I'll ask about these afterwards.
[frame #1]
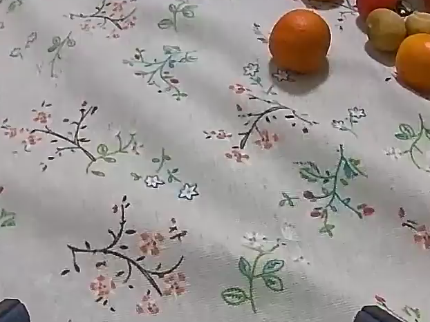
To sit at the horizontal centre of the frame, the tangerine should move left.
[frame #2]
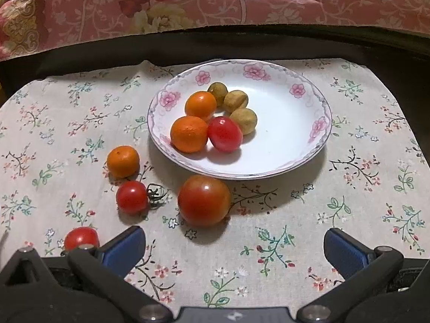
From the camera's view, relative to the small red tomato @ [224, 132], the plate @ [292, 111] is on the right.
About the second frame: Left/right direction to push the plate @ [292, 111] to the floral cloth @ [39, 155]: left.
